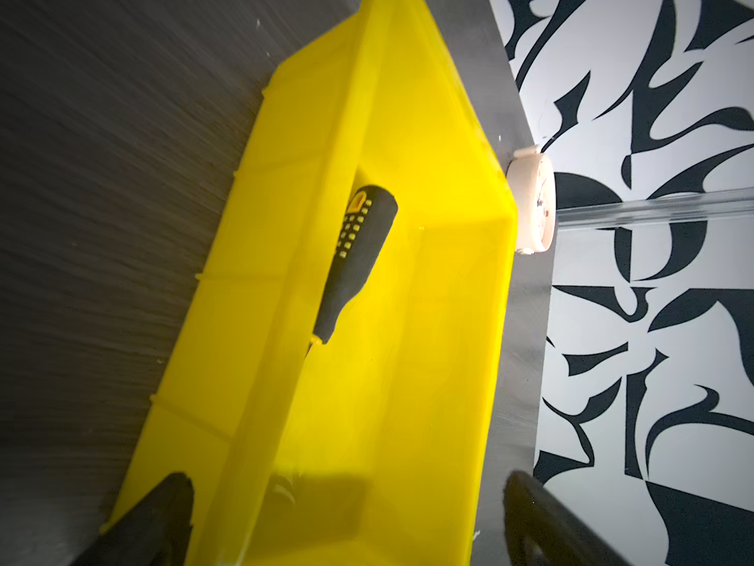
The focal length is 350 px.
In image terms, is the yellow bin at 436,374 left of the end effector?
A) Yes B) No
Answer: B) No
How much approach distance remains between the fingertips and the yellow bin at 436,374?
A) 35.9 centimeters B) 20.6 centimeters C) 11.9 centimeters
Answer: C) 11.9 centimeters
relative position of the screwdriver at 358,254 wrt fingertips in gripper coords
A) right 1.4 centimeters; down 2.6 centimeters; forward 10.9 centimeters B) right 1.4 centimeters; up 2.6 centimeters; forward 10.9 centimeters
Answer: B) right 1.4 centimeters; up 2.6 centimeters; forward 10.9 centimeters
